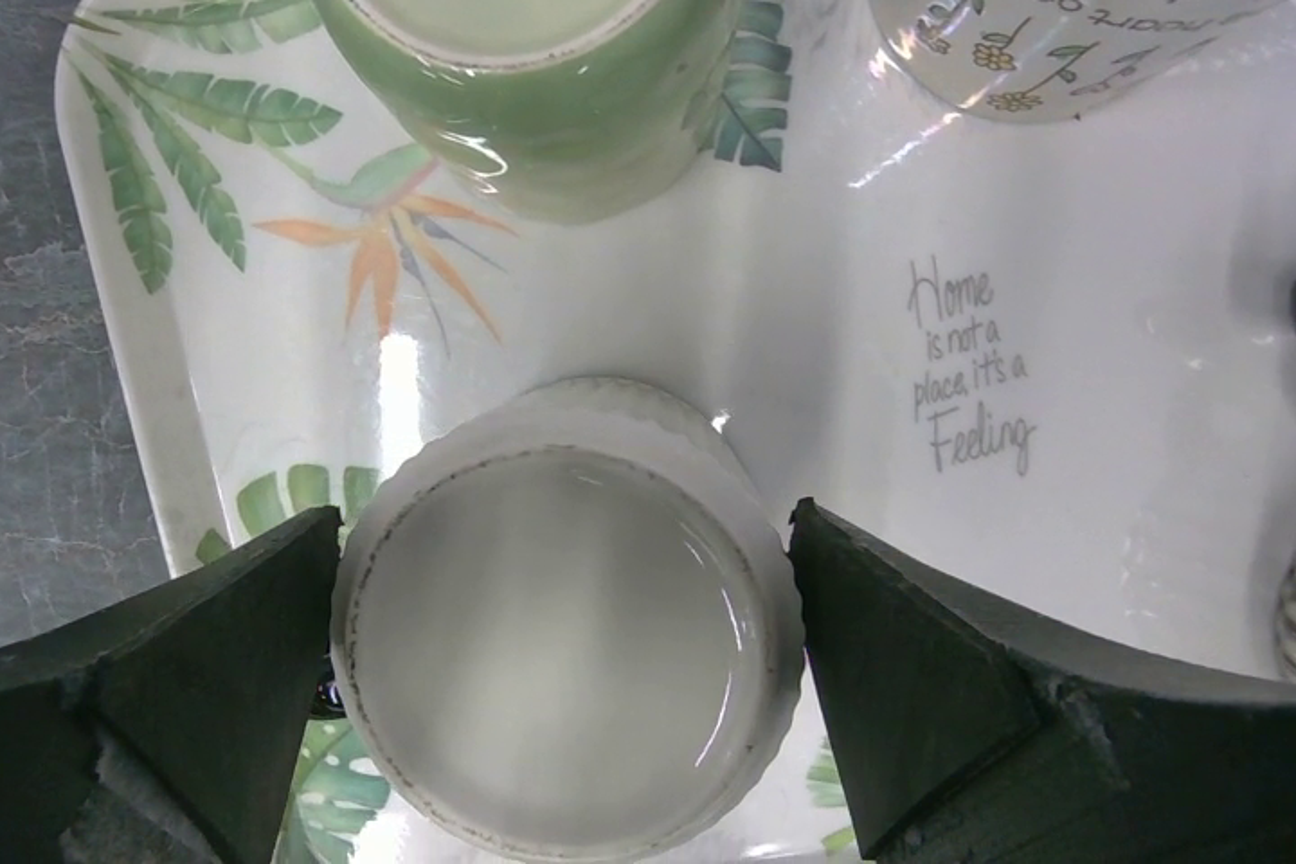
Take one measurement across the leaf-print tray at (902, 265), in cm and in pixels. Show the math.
Real size ≈ 32.3 cm
Opposite edges: (110, 336), (1289, 336)
Size in pixels = 1289 − 110 = 1179 px
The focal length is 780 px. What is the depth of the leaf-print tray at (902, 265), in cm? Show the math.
Distance = focal length × real size / size in pixels = 780 × 32.3 / 1179 = 21.4 cm
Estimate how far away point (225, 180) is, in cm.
22.9
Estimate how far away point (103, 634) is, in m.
0.085
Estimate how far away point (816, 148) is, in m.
0.210
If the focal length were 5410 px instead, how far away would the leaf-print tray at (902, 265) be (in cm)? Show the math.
Distance = focal length × real size / size in pixels = 5410 × 32.3 / 1179 = 148.2 cm
